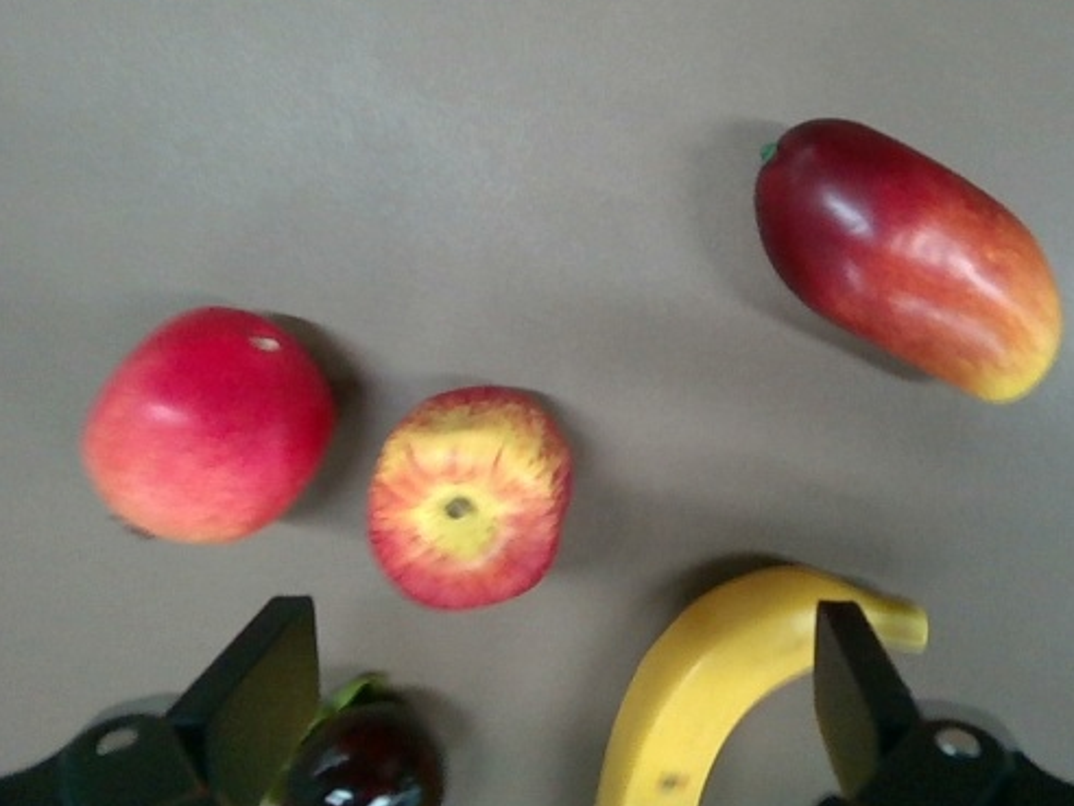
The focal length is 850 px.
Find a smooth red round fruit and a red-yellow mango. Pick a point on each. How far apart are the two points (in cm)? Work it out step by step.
Smooth red round fruit: pixel (210, 427), depth: about 26.3 cm
Red-yellow mango: pixel (909, 256), depth: about 26.8 cm
Difference in the image plane: about 22.6 cm
Depth difference = 26.8 - 26.3 = 0.5 cm
Straight-line distance = sqrt(difference in the image plane^2 + depth difference^2) = sqrt(22.6^2 + 0.5^2) = 22.6 cm
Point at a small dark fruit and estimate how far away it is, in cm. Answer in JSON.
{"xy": [359, 780], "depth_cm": 29.6}
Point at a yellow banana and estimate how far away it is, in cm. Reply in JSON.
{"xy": [699, 708], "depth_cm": 30.1}
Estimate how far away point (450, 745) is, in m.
0.343
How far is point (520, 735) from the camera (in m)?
0.343
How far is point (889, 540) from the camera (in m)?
0.334
